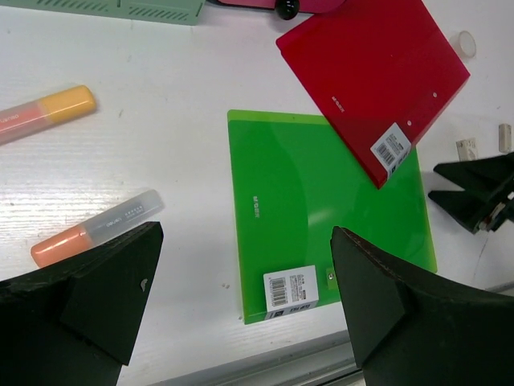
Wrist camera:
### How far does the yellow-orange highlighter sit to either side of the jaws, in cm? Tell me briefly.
Looks like 18.5 cm to the left.

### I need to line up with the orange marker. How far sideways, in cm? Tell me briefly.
For the orange marker: 14.1 cm to the left.

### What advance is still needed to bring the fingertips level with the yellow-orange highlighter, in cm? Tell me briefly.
That'd be 15.0 cm.

